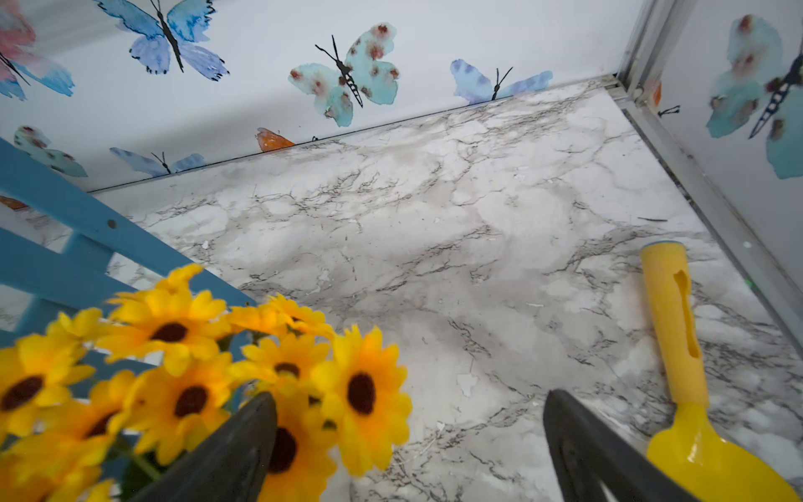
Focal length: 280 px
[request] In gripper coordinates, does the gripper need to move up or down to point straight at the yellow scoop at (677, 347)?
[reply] down
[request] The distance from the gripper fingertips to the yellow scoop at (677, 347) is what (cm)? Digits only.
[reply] 19.5
